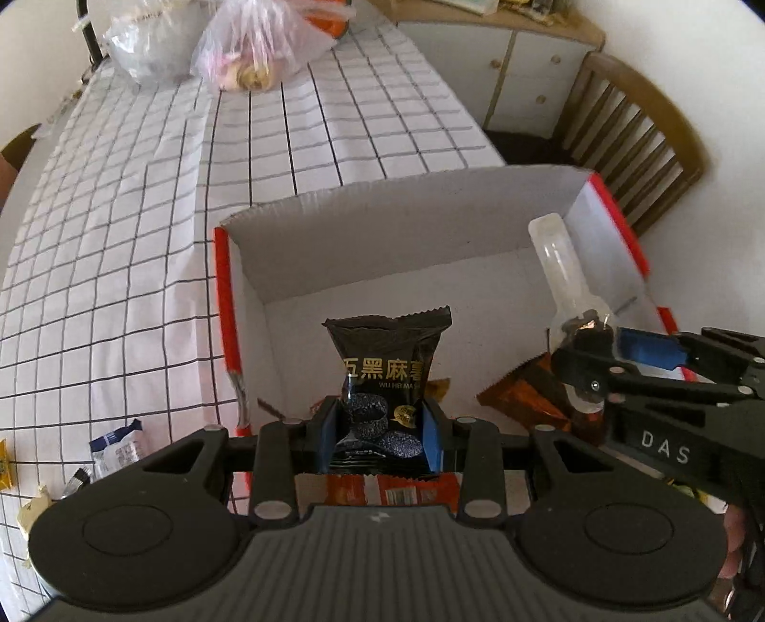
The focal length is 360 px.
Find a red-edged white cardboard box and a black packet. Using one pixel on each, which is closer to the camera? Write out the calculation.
Red-edged white cardboard box: pixel (410, 245), depth ≈ 27.3 cm
Black packet: pixel (386, 355), depth ≈ 14.0 cm
Comparison: 14.0 < 27.3
Closer to the camera: black packet
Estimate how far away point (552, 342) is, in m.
0.183
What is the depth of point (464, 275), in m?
0.308
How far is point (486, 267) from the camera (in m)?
0.312
